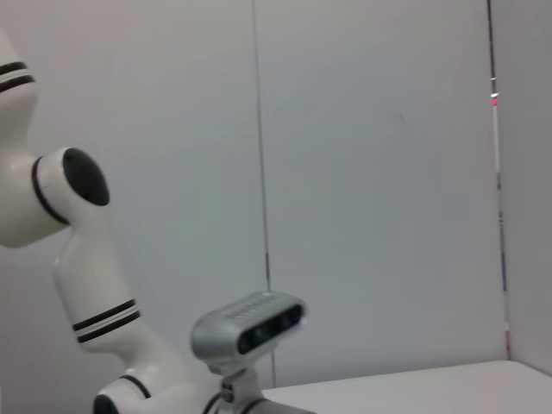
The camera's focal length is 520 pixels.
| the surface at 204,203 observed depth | 857 mm |
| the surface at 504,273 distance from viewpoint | 925 mm |
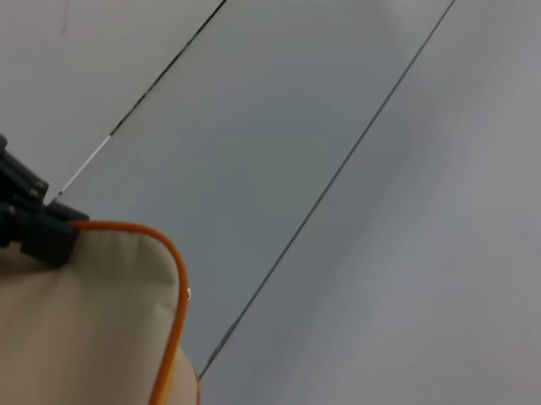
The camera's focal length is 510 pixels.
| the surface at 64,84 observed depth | 766 mm |
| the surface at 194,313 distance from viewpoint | 622 mm |
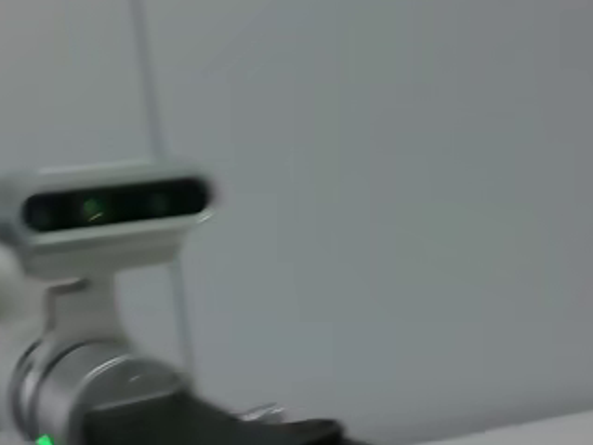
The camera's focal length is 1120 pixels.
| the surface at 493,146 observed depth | 935 mm |
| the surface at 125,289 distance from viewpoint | 882 mm |
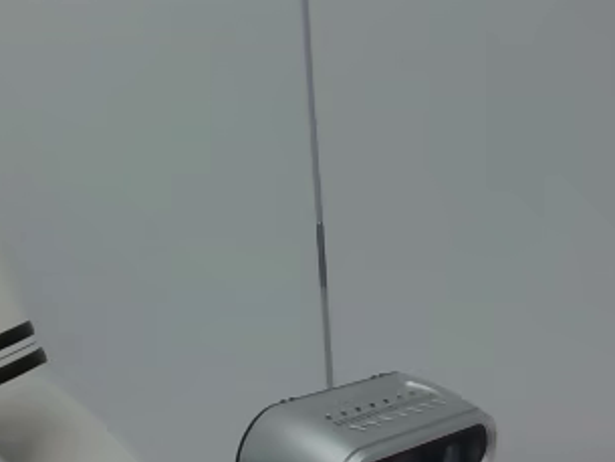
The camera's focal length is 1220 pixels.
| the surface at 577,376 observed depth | 909 mm |
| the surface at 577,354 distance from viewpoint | 907 mm |
